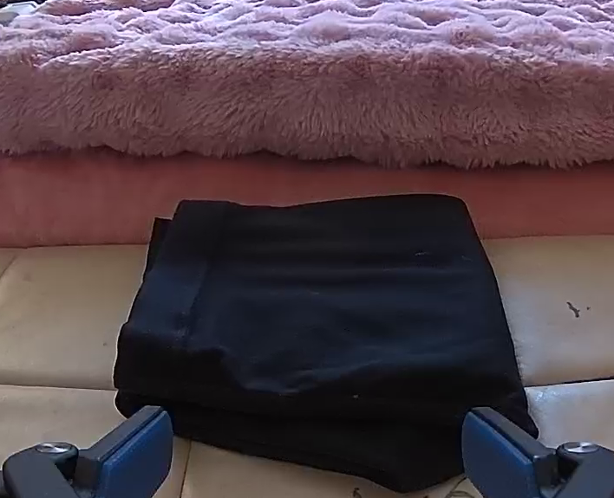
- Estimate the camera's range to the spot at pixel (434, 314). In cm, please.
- roughly 38 centimeters
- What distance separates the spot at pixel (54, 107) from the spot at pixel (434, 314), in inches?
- roughly 15 inches
